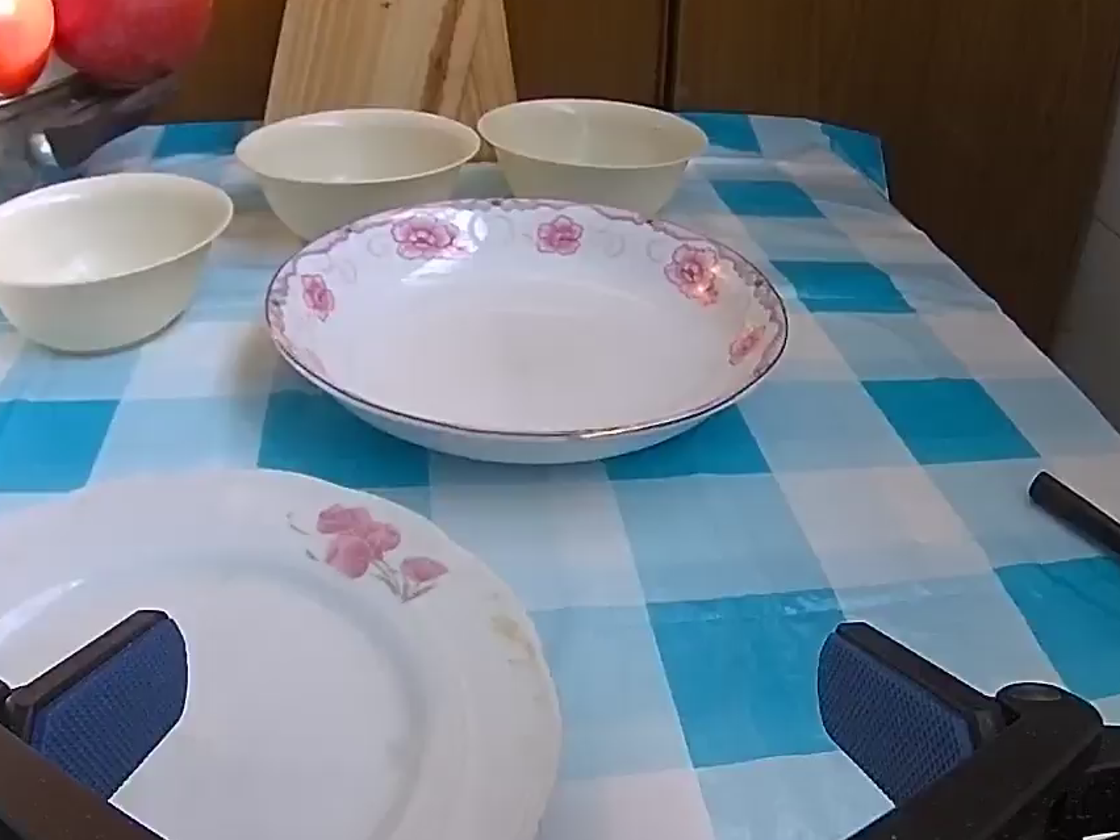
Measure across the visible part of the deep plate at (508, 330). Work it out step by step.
True span ≈ 17.5 cm
Edges: (271, 331), (786, 331)
Apparent span = 786 - 271 = 515 px
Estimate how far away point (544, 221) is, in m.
0.419
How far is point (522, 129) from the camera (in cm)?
51.2
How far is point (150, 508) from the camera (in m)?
0.266
